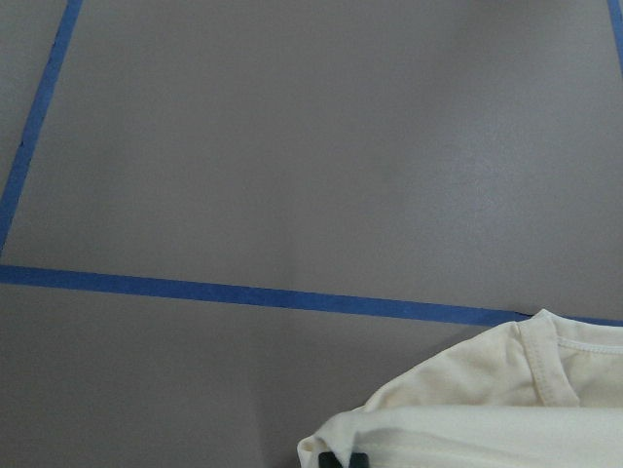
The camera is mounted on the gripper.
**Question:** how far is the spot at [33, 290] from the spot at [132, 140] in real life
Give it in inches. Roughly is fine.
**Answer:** 4

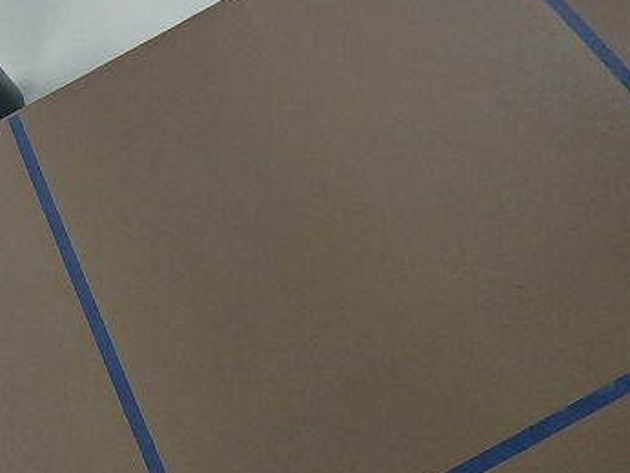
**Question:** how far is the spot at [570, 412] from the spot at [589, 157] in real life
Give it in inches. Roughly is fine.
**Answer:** 7

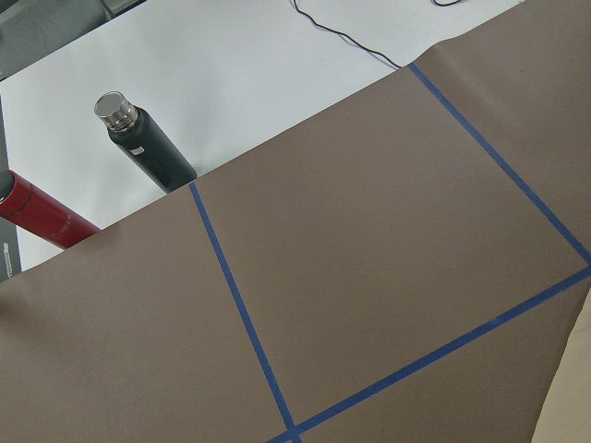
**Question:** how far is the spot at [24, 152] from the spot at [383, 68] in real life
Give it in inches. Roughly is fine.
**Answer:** 32

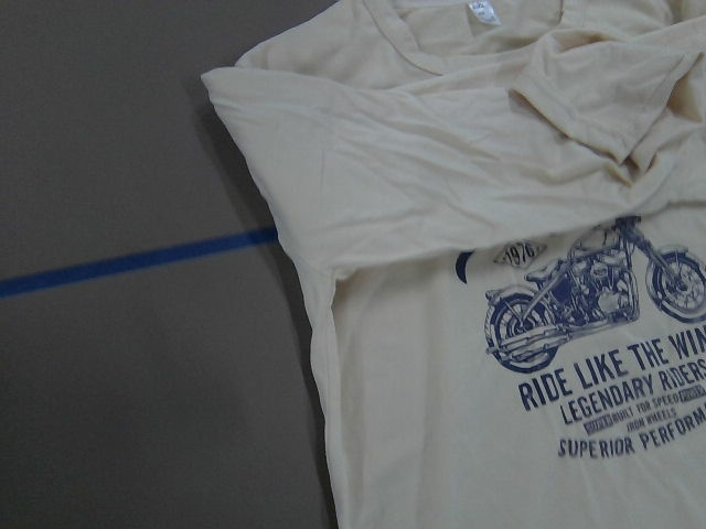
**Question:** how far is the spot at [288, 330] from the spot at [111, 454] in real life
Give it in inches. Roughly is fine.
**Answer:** 4

